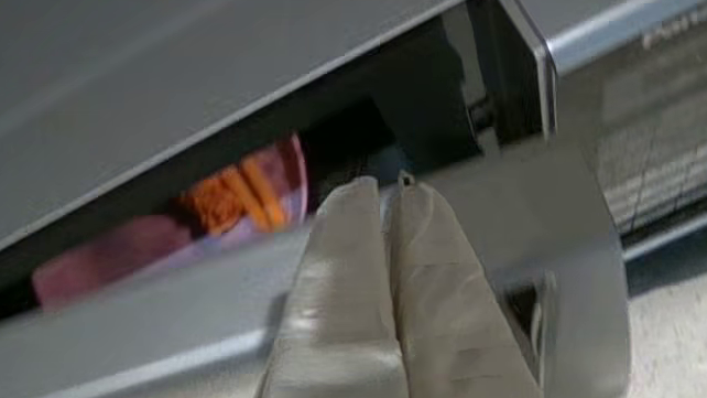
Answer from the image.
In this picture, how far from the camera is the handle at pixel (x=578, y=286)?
Looks like 0.173 meters.
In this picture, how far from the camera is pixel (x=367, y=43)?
Looks like 0.204 meters.
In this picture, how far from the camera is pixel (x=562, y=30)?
Looks like 0.189 meters.
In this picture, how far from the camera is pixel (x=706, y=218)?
Looks like 0.402 meters.
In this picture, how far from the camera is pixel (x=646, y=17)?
Looks like 0.187 meters.
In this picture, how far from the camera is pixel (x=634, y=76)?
Looks like 0.209 meters.
